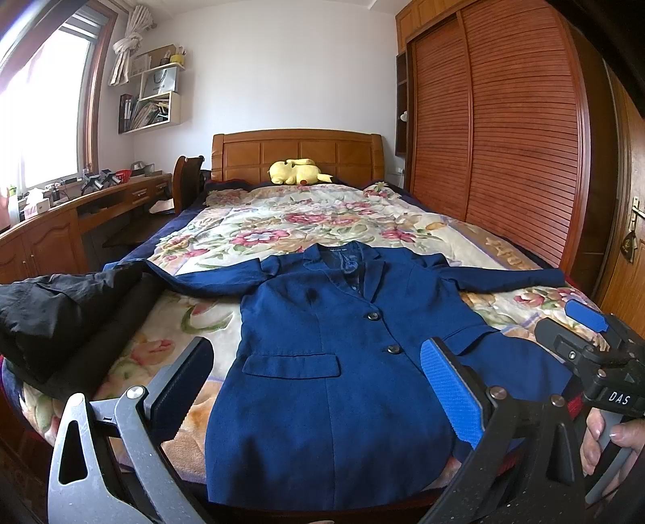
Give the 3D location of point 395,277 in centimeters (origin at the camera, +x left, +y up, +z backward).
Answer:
(-18.8, -1.7, -57.1)

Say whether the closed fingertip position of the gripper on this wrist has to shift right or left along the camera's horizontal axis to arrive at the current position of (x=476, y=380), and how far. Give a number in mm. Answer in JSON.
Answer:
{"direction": "right", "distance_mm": 58}

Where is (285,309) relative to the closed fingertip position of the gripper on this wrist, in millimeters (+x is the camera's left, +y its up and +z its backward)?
(52, -31, -286)

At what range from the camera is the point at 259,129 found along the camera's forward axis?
175.8 cm

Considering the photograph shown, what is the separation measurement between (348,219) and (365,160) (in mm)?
1074

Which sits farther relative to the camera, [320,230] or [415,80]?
[415,80]

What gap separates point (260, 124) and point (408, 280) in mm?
1826

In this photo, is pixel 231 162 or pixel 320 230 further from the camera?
pixel 231 162

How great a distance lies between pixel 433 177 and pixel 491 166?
21.34 inches

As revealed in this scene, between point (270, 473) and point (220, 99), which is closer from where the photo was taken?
point (270, 473)

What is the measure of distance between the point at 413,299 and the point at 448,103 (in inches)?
51.59

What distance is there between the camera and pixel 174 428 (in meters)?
0.07

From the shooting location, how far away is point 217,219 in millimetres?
1079

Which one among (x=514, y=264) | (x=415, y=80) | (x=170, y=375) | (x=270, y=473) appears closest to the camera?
(x=170, y=375)

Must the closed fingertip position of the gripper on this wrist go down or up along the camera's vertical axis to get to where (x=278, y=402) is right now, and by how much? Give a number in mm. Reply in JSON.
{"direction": "down", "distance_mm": 109}

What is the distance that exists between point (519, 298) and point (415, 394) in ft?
1.50

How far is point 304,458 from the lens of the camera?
17.9 cm

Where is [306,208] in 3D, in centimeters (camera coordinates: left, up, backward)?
(5.0, 35.1, -136.3)

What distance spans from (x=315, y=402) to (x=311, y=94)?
2.15 m

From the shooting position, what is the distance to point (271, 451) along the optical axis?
7.18 inches

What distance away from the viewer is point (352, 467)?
0.570 ft

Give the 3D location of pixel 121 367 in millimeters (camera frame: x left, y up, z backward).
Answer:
(293, -146, -269)

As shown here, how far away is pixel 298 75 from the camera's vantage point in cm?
158.7

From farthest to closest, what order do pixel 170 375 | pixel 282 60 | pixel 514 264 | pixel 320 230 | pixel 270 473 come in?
1. pixel 282 60
2. pixel 320 230
3. pixel 514 264
4. pixel 270 473
5. pixel 170 375

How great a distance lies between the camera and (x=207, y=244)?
80.0cm

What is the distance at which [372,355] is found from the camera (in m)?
0.32

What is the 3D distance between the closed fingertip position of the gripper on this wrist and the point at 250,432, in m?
0.15
